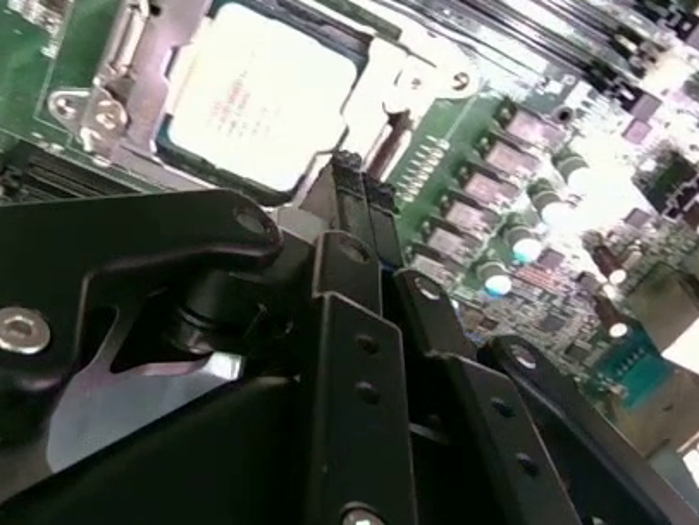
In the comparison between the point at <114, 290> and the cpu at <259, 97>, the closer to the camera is the point at <114, 290>.
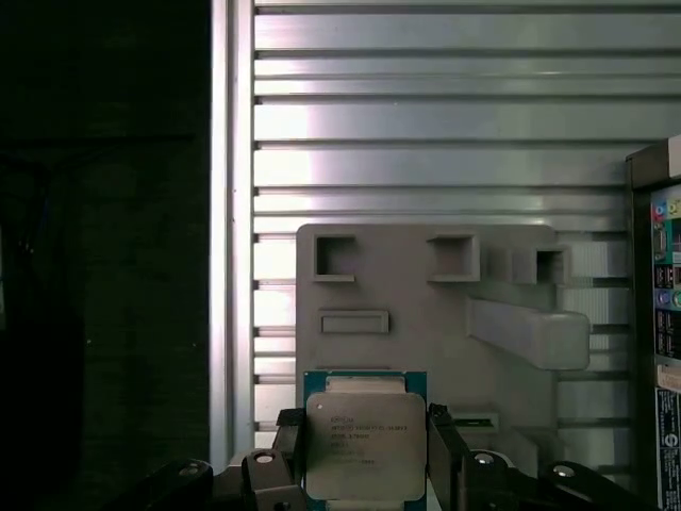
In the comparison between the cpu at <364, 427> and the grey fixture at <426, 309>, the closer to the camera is the cpu.
